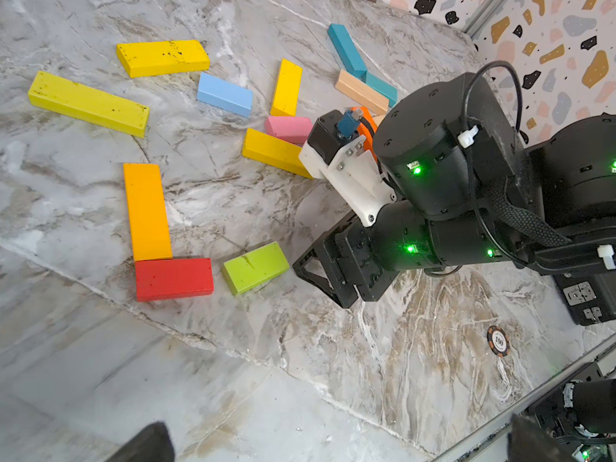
The real-world width of the red block located at (177, 277) is close to 3.2 centimeters.
The red block located at (177, 277) and the yellow block located at (56, 95) sit about 19.1 centimeters from each other.
The camera depth at the green block located at (251, 269) is 32.9 centimeters.
